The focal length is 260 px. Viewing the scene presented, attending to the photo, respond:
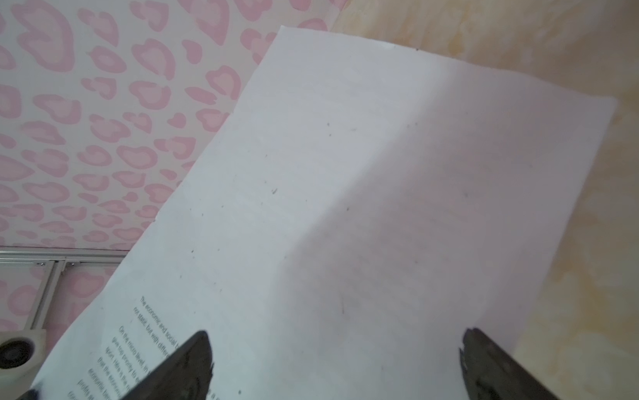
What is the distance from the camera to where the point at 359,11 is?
0.363 meters

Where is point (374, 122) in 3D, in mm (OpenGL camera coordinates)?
(37, 48, -170)

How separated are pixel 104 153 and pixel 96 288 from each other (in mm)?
427

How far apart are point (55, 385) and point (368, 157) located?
9.37 inches

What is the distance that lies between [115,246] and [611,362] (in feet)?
3.355

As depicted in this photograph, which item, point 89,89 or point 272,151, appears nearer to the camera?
point 272,151

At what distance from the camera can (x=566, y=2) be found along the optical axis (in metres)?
0.161

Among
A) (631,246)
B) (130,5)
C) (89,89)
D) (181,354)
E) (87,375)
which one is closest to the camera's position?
(181,354)

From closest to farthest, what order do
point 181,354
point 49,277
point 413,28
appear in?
point 181,354
point 413,28
point 49,277

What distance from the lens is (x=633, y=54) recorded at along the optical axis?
132 millimetres

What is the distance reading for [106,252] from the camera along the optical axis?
2.657 ft

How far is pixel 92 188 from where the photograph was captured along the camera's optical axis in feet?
2.090

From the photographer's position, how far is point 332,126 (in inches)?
6.89

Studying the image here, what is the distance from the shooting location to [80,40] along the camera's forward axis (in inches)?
16.51

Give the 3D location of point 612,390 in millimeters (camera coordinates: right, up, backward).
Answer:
(152, -92, -125)

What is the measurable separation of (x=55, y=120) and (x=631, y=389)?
77.8 centimetres

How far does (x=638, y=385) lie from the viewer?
0.118 m

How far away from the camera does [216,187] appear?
0.652 ft

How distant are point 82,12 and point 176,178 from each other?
337 millimetres

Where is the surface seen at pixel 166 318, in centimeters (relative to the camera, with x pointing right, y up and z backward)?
(-9.8, -7.2, -17.6)

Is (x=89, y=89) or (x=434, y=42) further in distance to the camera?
(x=89, y=89)

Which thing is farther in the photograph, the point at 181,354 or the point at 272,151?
the point at 272,151

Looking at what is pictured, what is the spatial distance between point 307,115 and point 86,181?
66.8cm
